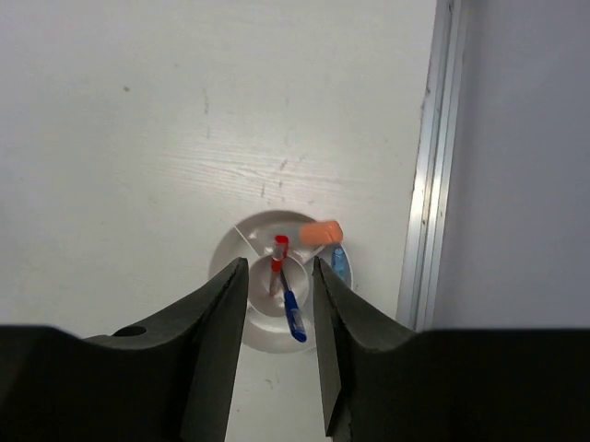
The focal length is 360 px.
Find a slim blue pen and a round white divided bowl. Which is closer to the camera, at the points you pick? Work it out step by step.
Slim blue pen: pixel (291, 308), depth ≈ 33.0 cm
Round white divided bowl: pixel (251, 238), depth ≈ 37.9 cm
Compare the depths: 33.0 < 37.9
Closer: slim blue pen
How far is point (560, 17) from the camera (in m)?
0.29
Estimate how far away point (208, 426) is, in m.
0.09
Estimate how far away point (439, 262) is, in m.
0.47
